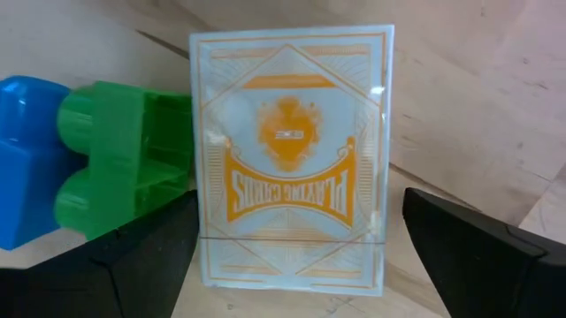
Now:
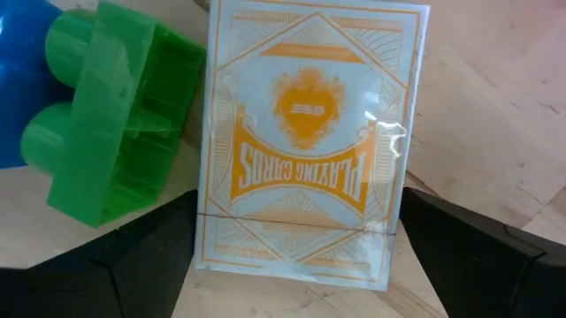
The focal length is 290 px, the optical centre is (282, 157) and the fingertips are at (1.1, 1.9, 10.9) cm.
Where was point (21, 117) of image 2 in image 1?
[50, 188]
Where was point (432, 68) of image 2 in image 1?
[411, 69]
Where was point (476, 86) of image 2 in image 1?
[457, 78]
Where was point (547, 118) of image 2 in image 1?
[538, 97]
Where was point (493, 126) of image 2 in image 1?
[483, 114]
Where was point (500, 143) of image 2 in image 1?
[494, 129]
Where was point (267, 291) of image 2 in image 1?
[294, 303]
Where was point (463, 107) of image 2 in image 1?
[449, 100]
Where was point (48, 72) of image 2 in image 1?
[64, 146]
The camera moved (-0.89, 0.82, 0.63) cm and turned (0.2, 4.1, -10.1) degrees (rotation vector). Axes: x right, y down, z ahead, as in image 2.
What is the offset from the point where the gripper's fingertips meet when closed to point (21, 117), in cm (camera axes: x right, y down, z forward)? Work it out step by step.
In image 1: (50, 188)
Lens distortion: small
Corrected for the turn = (50, 188) rotated by (-0.2, -4.1, 10.1) degrees = (12, 145)
Disparity in y = 145 - 117 = 28 px
Pixels from centre = 145 - 157 = -12 px
Depth = (focal length * move down - pixels from centre * move ahead) / disparity = (290 * 0.82 - (-12) * 0.63) / 28 = (237.8 - (-7.56)) / 28 = 245.36 / 28 = 8.8 cm
Right of the camera = (x - centre x) * depth / focal length = (21 - 282) * 8.8 / 290 = -7.9 cm
Down from the camera = (y - centre y) * depth / focal length = (117 - 157) * 8.8 / 290 = -1.2 cm
Offset = (right, down, depth) - fingertips = (-7.9, -1.2, 8.8) - (1.1, 1.9, 10.9) = (-9.0, -3.1, -2.1) cm
Between the fingers? no
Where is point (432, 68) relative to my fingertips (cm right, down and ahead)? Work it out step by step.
In image 1: (411, 69)
Lens distortion: small
Corrected for the turn = (411, 69) rotated by (-0.2, -4.1, 10.1) degrees = (400, 94)
Disparity in x = 400 - 432 = -32 px
Pixels from centre = 400 - 282 = 118 px
Depth = (focal length * move right - pixels from centre * move ahead) / disparity = (290 * (-0.89) - 118 * 0.63) / (-32) = (-258.1 - 74.34) / (-32) = -332.44 / (-32) = 10.4 cm
Right of the camera = (x - centre x) * depth / focal length = (432 - 282) * 10.4 / 290 = 5.4 cm
Down from the camera = (y - centre y) * depth / focal length = (68 - 157) * 10.4 / 290 = -3.2 cm
Offset = (right, down, depth) - fingertips = (5.4, -3.2, 10.4) - (1.1, 1.9, 10.9) = (4.3, -5.1, -0.5) cm
Between the fingers? no
